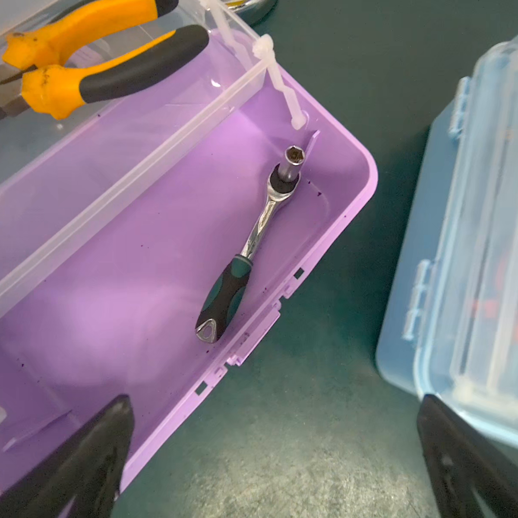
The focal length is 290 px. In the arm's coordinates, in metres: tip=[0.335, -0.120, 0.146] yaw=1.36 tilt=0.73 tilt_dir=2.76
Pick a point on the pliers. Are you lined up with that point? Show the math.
Pliers: at (33, 81)
Where the gripper would land if it went straight down: (250, 367)
Gap right in the image ~ -0.123 m
Gap up in the image ~ 0.144 m
Image right, in the arm's axes = (cos(yaw), sin(yaw)) = (cos(1.36), sin(1.36)) = (0.209, 0.978)
Image up, in the arm's axes = (-sin(yaw), cos(yaw)) = (-0.978, 0.209)
Move = gap right * image right + gap up * image up = -0.123 * (0.209, 0.978) + 0.144 * (-0.978, 0.209) = (-0.167, -0.090) m
Target = tip + move = (0.335, -0.120) + (-0.167, -0.090) = (0.168, -0.210) m
Distance to move = sqrt((-0.167)**2 + (-0.090)**2) = 0.190 m
Lined up (within 0.02 m)? 0.190 >= 0.02, so no
